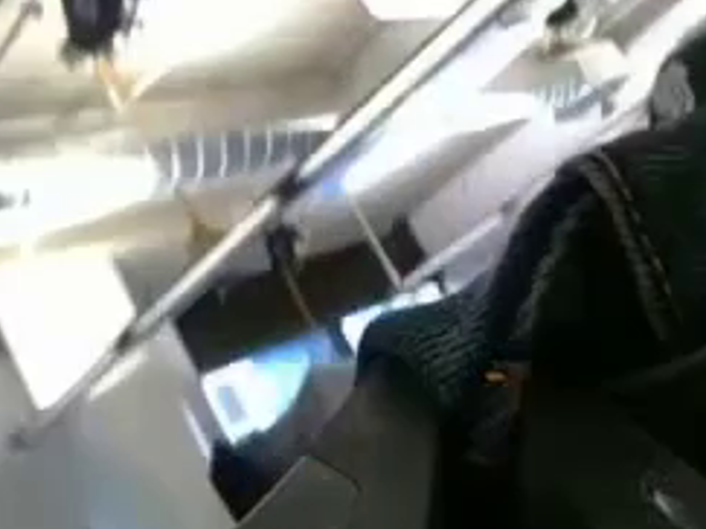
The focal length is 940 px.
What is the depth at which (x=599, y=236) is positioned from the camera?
93mm

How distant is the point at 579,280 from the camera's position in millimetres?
93

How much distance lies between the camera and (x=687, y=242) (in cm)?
9.2

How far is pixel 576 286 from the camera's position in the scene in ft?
0.307

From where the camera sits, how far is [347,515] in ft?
0.217

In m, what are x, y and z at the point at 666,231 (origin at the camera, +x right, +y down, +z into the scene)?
(0.031, -0.003, 0.092)

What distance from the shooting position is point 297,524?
2.56 inches

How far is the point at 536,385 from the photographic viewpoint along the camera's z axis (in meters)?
0.089

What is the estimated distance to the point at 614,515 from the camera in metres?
0.066

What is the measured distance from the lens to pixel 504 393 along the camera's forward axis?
88 mm

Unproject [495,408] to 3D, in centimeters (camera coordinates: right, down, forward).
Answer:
(1.3, 1.3, 8.7)
